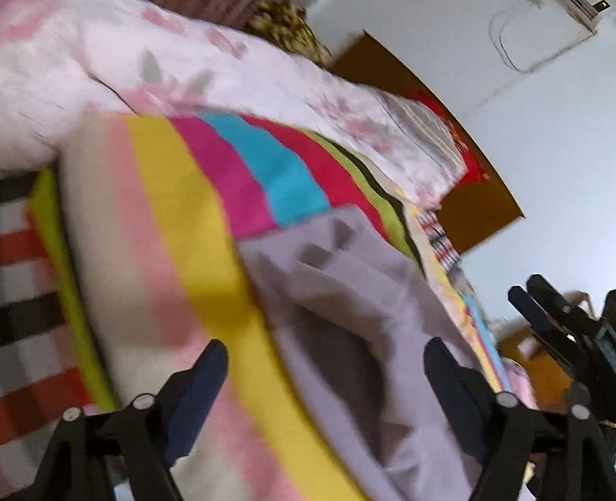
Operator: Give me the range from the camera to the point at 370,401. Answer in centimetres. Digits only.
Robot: 16.0
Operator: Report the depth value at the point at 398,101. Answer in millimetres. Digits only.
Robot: 1192
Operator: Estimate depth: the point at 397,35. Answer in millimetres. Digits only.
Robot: 1389
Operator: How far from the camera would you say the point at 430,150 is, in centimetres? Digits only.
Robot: 109.9
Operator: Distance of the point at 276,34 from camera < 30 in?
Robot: No.
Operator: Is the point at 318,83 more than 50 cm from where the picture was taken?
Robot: Yes.
